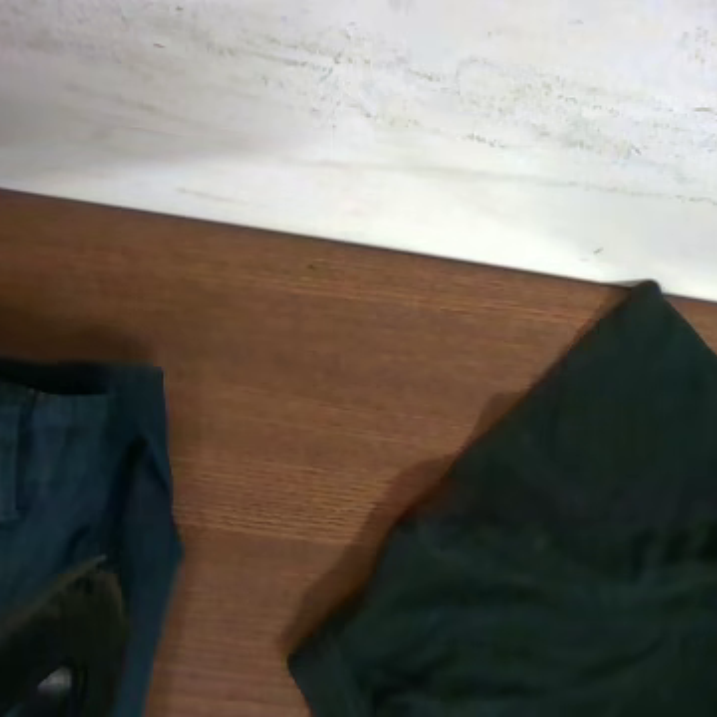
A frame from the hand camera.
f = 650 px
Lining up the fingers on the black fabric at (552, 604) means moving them fifty-three millimetres to the right and one hundred sixty-seven millimetres down.
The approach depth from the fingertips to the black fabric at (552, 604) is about one hundred fifty-three millimetres.
